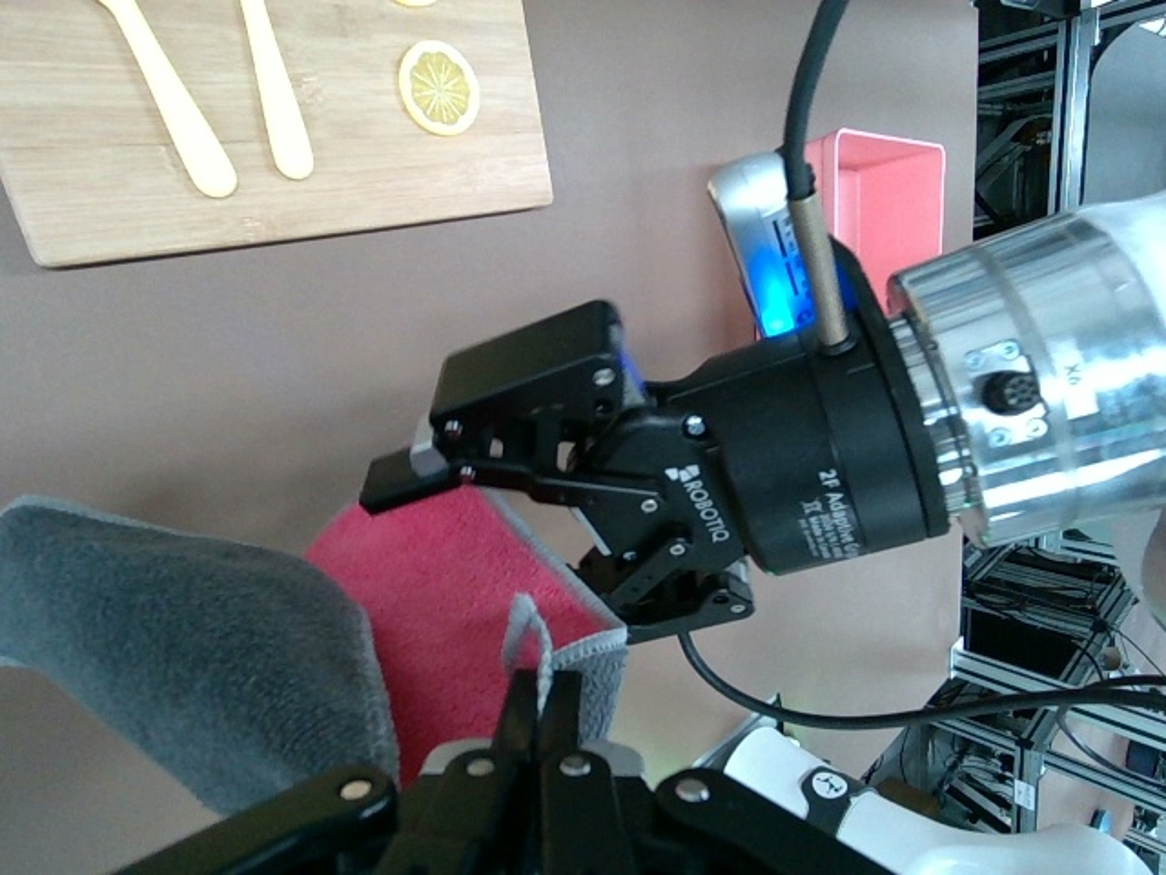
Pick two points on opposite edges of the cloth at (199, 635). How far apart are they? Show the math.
Physical span ≈ 7.3 cm
Edge pixels: (168, 769), (222, 540)
Span in the image = sqrt((222 - 168)^2 + (769 - 540)^2) = 235 px
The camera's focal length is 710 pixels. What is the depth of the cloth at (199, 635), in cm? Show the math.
Depth = focal length * physical span / span in the image = 710 * 7.3 / 235 = 22.1 cm
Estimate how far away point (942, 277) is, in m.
0.226
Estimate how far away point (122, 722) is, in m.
0.220
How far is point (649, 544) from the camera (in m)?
0.248
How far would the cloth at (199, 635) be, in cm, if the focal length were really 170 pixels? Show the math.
Depth = focal length * physical span / span in the image = 170 * 7.3 / 235 = 5.3 cm
